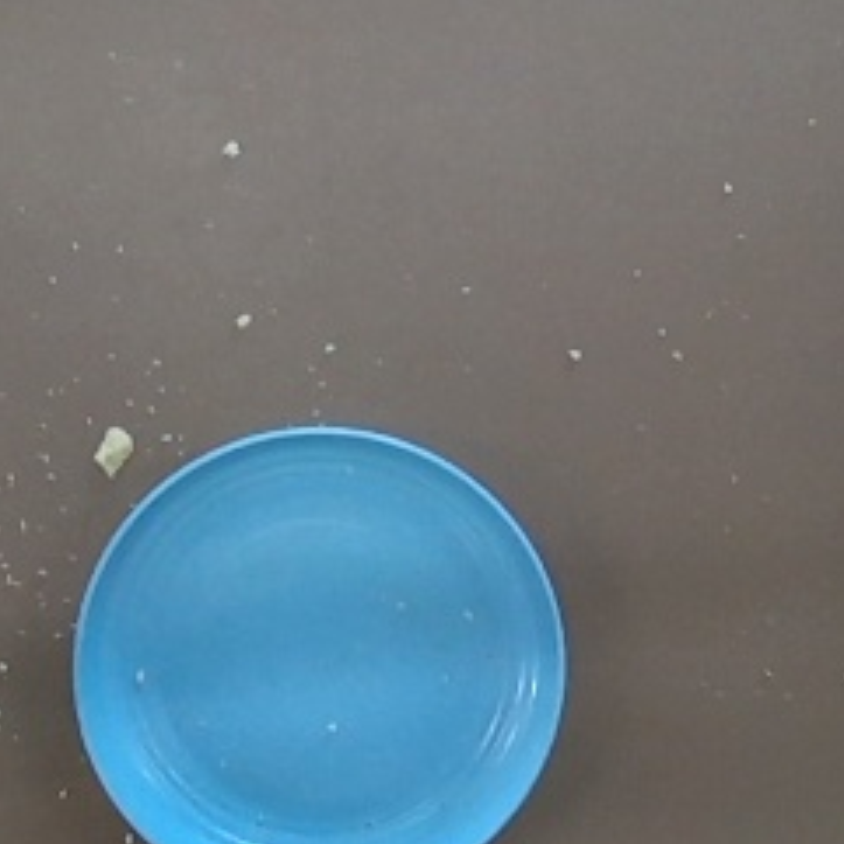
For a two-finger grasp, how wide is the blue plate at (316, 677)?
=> 19.6 cm
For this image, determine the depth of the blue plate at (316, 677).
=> 56.3 cm
